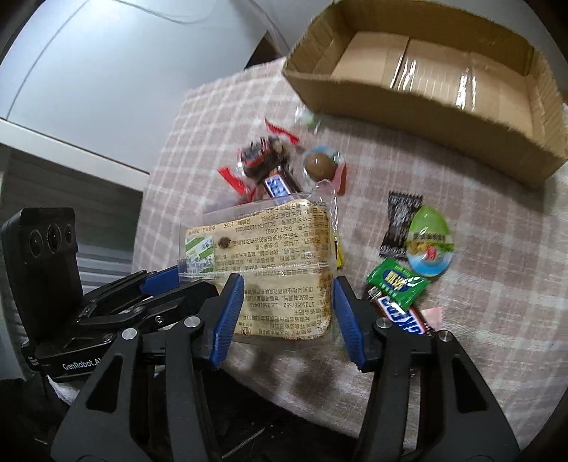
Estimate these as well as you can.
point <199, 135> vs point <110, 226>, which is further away Probably point <110, 226>.
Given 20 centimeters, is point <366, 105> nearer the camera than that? yes
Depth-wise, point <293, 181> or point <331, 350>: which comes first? Point <331, 350> is closer to the camera.
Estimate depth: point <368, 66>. 18.8 centimeters or so.
